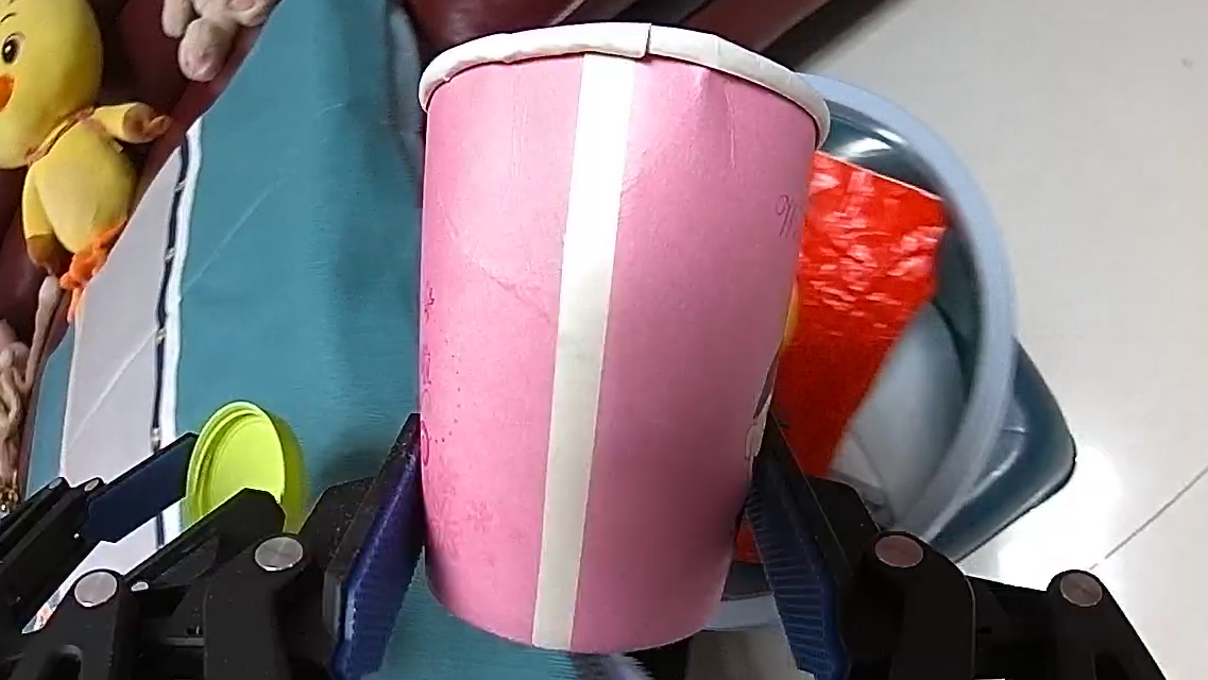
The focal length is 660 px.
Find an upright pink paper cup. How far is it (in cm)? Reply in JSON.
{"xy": [601, 345], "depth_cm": 8.0}
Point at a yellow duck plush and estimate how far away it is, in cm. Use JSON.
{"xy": [54, 122], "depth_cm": 77.6}
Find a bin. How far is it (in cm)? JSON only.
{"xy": [984, 324], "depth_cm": 18.8}
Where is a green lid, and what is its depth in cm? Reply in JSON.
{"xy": [245, 457], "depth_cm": 18.2}
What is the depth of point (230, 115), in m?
0.52
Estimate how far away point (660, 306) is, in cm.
8.0
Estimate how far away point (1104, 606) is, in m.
0.05
